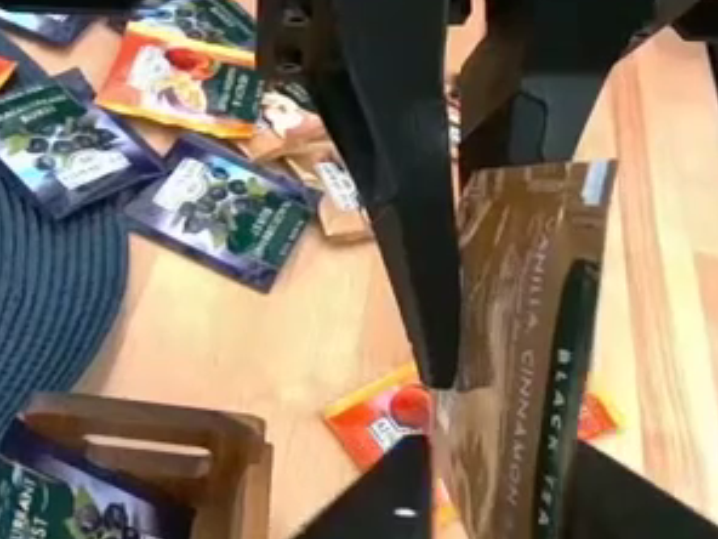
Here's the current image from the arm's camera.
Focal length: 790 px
- hey which is further back, the spot at [32, 98] or the spot at [411, 530]
- The spot at [32, 98], I'd say.
- I'd like to know which is nearer the camera: the brown tea sachet at [542, 348] or the spot at [668, 197].
- the brown tea sachet at [542, 348]
- Which of the spot at [154, 205] and the spot at [241, 511] is at the front, depth-wise?
- The spot at [241, 511] is closer to the camera.
- Going by depth from the camera, is the spot at [716, 78] the nearer one relative to the spot at [367, 372]?
- no
- need distance the spot at [154, 205] to the brown tea sachet at [542, 348]
- Roughly 0.30 meters.
